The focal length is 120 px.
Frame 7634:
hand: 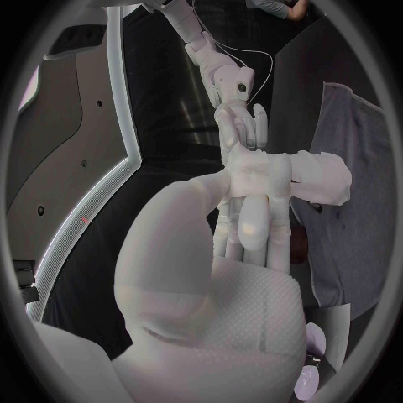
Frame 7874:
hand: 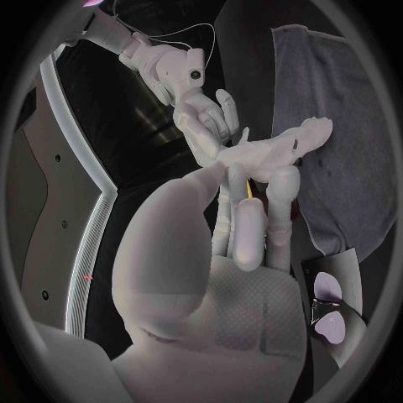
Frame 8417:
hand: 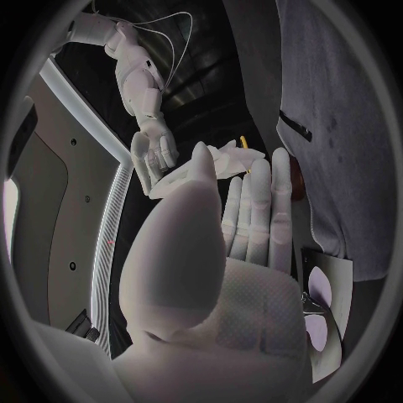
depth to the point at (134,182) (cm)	127
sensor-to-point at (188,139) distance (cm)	104
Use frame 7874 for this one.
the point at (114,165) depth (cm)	108
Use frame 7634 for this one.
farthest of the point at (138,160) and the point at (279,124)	point at (138,160)
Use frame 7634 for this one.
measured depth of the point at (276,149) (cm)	44
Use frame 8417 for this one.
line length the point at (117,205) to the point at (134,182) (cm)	33
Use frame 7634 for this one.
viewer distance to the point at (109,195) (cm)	106
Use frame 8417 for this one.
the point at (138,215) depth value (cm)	107
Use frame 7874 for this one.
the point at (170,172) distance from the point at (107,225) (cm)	94
